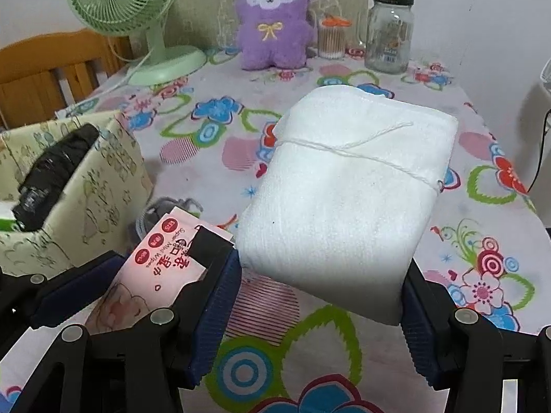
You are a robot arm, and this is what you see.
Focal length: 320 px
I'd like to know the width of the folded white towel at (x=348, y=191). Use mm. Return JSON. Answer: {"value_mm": 63}
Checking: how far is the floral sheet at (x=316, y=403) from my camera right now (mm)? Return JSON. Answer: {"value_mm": 162}
